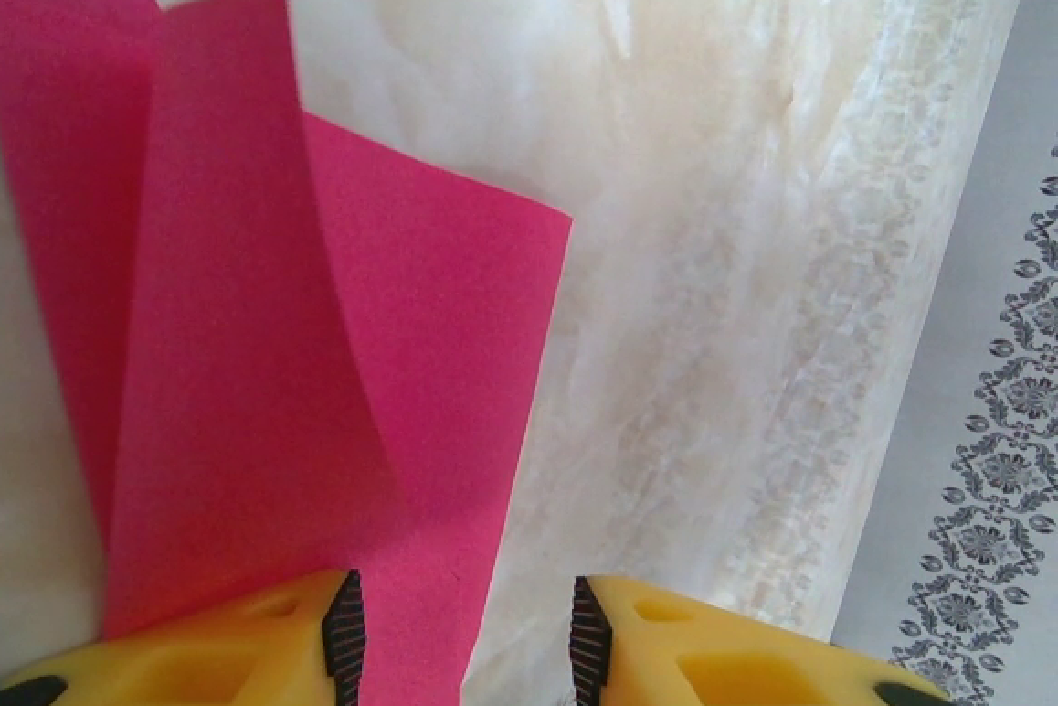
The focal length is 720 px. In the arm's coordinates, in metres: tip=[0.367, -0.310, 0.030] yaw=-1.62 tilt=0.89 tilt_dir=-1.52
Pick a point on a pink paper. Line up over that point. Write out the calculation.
Pink paper: pixel (289, 375)
Where the gripper would land: (392, 563)
Gap right in the picture ~ -0.015 m
Gap up in the picture ~ 0.033 m
Picture right, in the arm's axes = (cos(yaw), sin(yaw)) = (cos(-1.62), sin(-1.62)) = (-0.049, -0.999)
Picture up, in the arm's axes = (-sin(yaw), cos(yaw)) = (0.999, -0.049)
Move = gap right * picture right + gap up * picture up = -0.015 * (-0.049, -0.999) + 0.033 * (0.999, -0.049) = (0.034, 0.013) m
Target = tip + move = (0.367, -0.310) + (0.034, 0.013) = (0.401, -0.297) m
Length of the move = sqrt(0.034**2 + 0.013**2) = 0.036 m
Lined up before the move (within 0.02 m)? 0.036 >= 0.02, so no
